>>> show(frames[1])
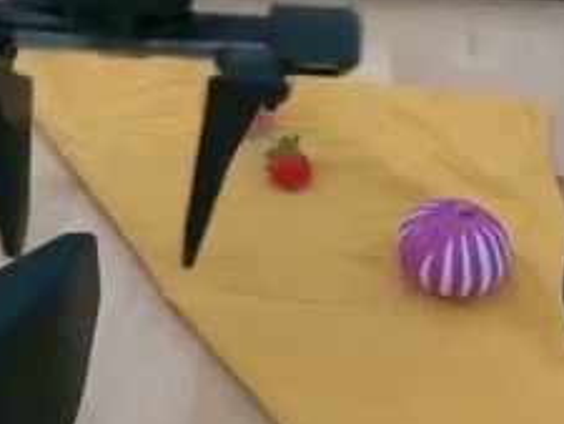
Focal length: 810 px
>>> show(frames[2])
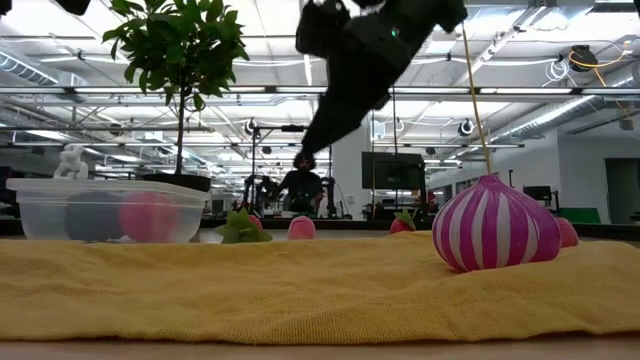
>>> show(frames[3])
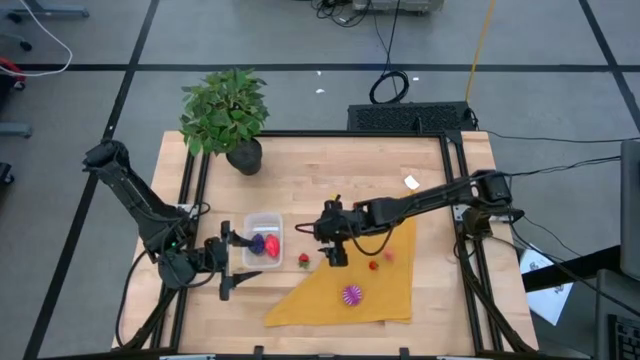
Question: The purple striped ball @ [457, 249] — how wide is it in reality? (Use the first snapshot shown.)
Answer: About 2 inches, judging by the image.

